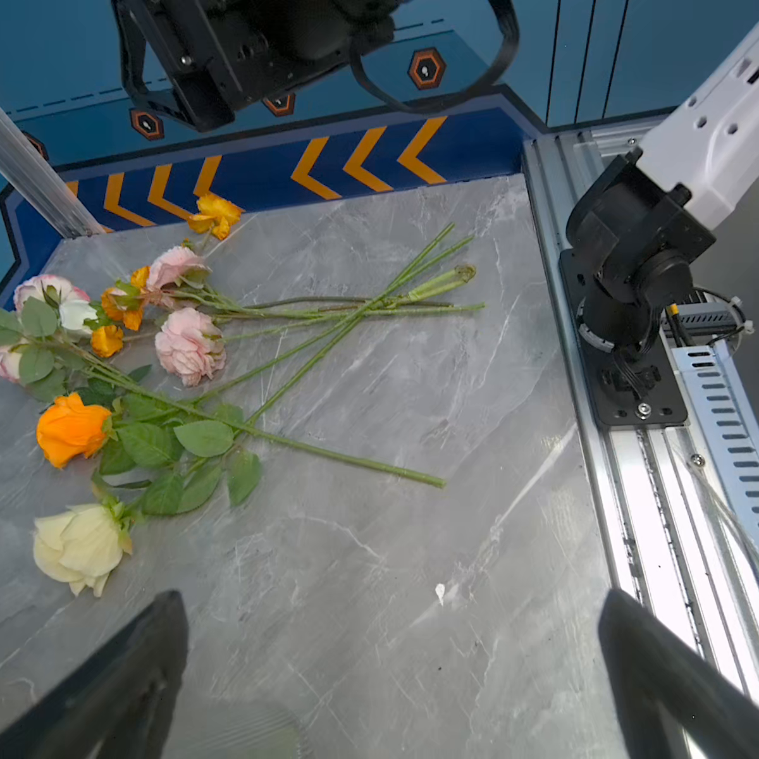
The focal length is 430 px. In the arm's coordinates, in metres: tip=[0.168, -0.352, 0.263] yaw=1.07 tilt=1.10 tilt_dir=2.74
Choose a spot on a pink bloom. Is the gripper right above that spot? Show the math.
Pink bloom: pixel (188, 338)
Spot straight below the gripper: (459, 671)
Error right in the image ~ -0.248 m
Error up in the image ~ 0.274 m
Image right, in the arm's axes = (cos(yaw), sin(yaw)) = (cos(1.07), sin(1.07)) = (0.480, 0.877)
Image up, in the arm's axes = (-sin(yaw), cos(yaw)) = (-0.877, 0.480)
Move = error right * image right + error up * image up = -0.248 * (0.480, 0.877) + 0.274 * (-0.877, 0.480) = (-0.359, -0.086) m
Target = tip + move = (0.168, -0.352) + (-0.359, -0.086) = (-0.191, -0.438) m
Length of the move = sqrt((-0.359)**2 + (-0.086)**2) = 0.369 m
Lined up (within 0.02 m)? 0.369 >= 0.02, so no
